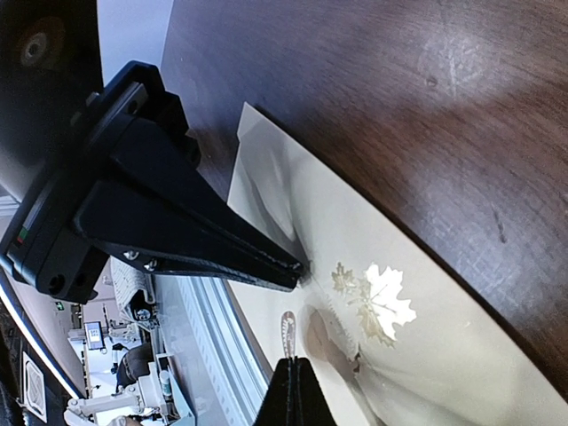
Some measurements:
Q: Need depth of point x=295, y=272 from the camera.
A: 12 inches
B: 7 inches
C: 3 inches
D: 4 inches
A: D: 4 inches
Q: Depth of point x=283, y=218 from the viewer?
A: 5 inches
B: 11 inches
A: A: 5 inches
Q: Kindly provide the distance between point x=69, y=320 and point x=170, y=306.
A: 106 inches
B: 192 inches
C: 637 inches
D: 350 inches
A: B: 192 inches
